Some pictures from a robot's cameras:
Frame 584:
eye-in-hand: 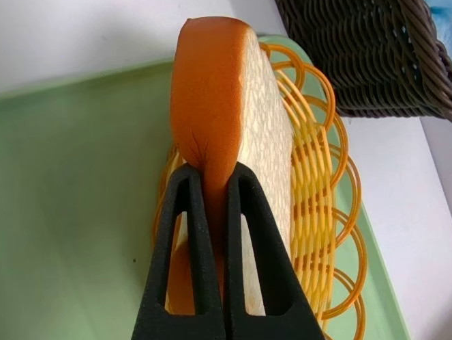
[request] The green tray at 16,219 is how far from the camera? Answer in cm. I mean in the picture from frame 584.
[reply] About 17.4 centimeters
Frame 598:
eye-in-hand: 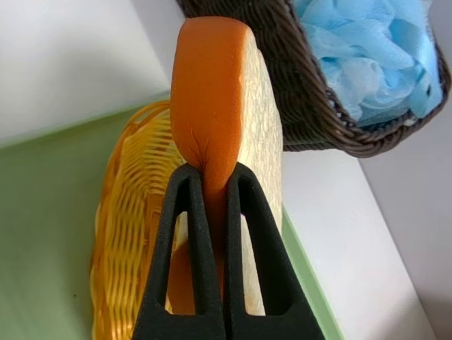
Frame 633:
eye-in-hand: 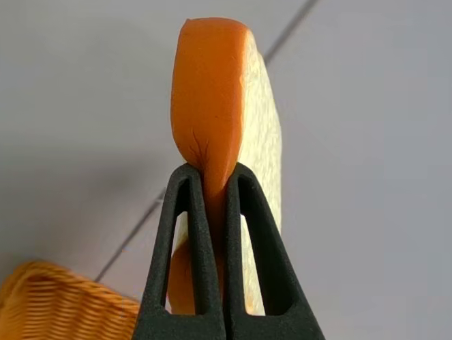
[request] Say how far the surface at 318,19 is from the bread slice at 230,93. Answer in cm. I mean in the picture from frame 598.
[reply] About 20.0 centimeters
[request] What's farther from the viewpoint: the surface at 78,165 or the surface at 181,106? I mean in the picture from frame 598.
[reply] The surface at 78,165
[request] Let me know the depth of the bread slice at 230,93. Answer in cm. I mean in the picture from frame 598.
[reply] About 11.9 centimeters
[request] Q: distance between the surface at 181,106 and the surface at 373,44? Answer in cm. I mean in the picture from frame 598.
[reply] About 21.1 centimeters
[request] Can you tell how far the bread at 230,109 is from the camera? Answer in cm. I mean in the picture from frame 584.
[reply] About 11.8 centimeters
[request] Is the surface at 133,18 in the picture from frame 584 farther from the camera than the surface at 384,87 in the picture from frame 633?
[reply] No
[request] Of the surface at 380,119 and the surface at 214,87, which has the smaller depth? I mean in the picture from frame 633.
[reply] The surface at 214,87
